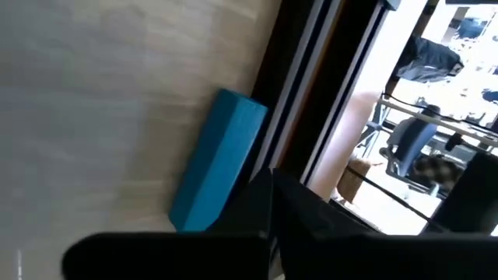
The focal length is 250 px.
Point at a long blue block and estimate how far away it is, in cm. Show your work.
Location: (220, 159)
Endpoints: (190, 154), (237, 174)
Size in pixels = sqrt((237 - 190)^2 + (174 - 154)^2) = 51 px
Physical size ≈ 3.0 cm
Distance from the camera = focal length * physical size / size in pixels = 250 * 3.0 / 51 = 14.7 cm
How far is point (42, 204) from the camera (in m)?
0.101
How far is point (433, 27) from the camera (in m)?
2.117
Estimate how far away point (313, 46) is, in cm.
14.8
